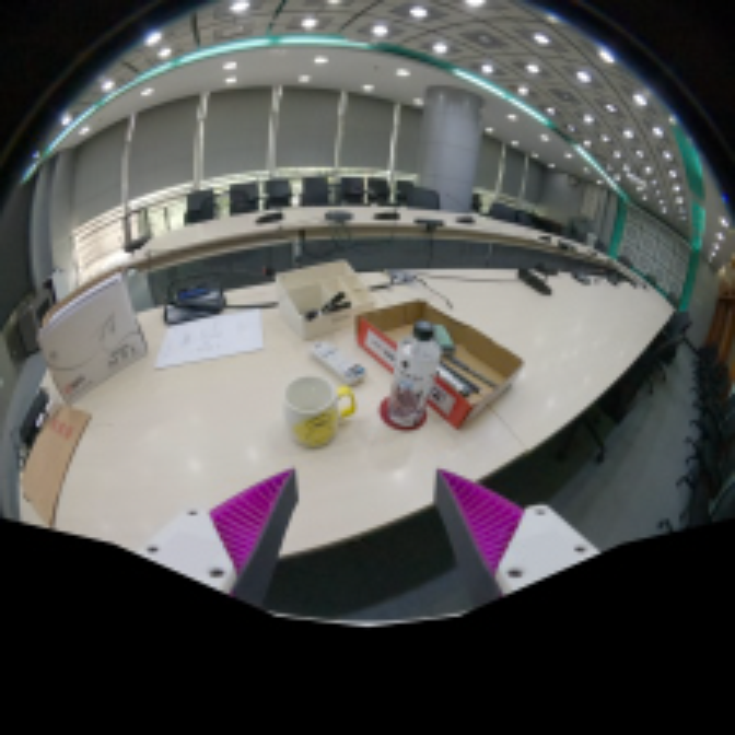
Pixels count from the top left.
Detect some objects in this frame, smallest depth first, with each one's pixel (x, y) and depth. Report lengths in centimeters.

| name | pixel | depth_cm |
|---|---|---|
| clear plastic bottle | [418, 356] | 41.3 |
| white and yellow mug | [310, 401] | 46.8 |
| white remote control | [326, 352] | 61.0 |
| red cardboard box | [378, 333] | 61.2 |
| white paper sheet | [237, 333] | 68.6 |
| white box | [300, 290] | 71.3 |
| black office chair | [418, 198] | 333.1 |
| black office chair | [198, 208] | 339.2 |
| black office chair | [500, 211] | 342.6 |
| black office chair | [244, 198] | 362.6 |
| black office chair | [523, 218] | 366.2 |
| black office chair | [277, 191] | 412.0 |
| black office chair | [316, 191] | 429.9 |
| black office chair | [352, 188] | 480.8 |
| black office chair | [378, 191] | 520.0 |

